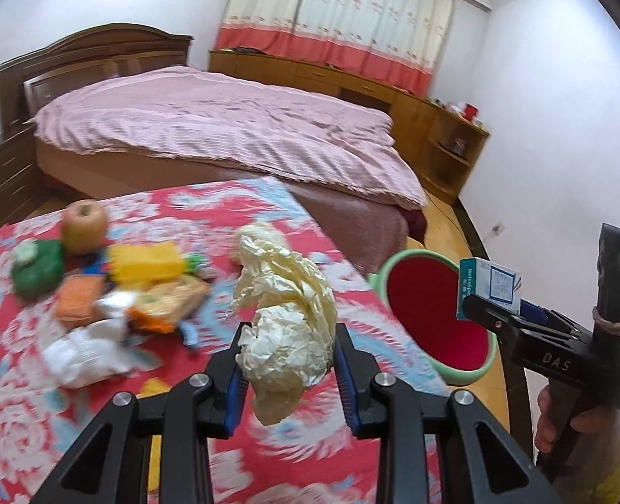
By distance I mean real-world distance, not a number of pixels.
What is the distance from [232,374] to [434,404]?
0.218 ft

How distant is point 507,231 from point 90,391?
1901 millimetres

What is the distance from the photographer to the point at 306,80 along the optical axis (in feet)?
8.401

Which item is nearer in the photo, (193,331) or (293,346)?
(293,346)

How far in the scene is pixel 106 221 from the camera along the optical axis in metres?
0.252

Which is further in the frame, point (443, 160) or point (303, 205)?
point (443, 160)

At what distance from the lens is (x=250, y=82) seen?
6.257 feet

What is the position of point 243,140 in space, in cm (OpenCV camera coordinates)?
(-21.0, -35.9, 77.9)

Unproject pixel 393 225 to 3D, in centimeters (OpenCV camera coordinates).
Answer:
(24.9, -8.0, 76.3)

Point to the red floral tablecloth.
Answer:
(83, 408)

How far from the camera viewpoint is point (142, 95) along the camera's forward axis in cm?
115.3

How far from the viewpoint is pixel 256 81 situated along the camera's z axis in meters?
2.627

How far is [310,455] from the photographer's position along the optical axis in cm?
17.1

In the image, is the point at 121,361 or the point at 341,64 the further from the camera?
the point at 341,64

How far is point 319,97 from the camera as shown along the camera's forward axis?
1.816 meters

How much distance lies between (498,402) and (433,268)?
3.201 feet

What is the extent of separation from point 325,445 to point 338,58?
11.295ft

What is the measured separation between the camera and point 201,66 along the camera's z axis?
247.6 cm
